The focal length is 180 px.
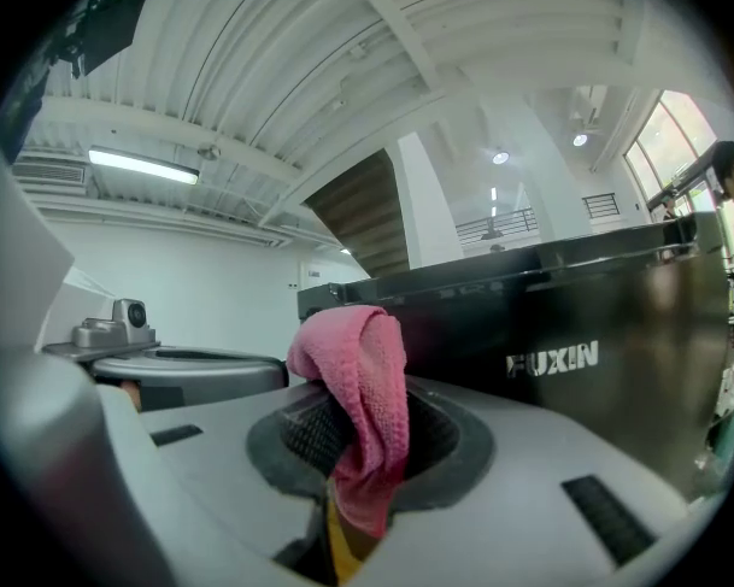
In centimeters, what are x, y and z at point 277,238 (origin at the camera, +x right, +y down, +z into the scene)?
(-153.4, -94.4, 288.1)

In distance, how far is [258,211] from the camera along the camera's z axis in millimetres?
2381

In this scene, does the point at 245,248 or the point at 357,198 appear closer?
the point at 357,198

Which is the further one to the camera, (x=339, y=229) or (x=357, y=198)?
(x=339, y=229)

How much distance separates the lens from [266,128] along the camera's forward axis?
122.8cm

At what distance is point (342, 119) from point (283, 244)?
239.6cm

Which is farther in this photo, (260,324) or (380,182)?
(260,324)

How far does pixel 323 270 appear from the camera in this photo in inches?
163.95

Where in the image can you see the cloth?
[362,380]

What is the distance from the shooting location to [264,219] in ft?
7.831

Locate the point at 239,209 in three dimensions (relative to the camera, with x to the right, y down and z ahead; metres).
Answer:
(-1.964, -1.277, 2.311)

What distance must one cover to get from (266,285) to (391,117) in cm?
307.2

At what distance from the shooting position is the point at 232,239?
2554mm

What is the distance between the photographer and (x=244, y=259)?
2746 mm

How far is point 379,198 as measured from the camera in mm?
2149

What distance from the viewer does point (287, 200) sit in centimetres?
209.0

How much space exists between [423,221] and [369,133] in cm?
91.6

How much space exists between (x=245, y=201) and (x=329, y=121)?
5.625 feet
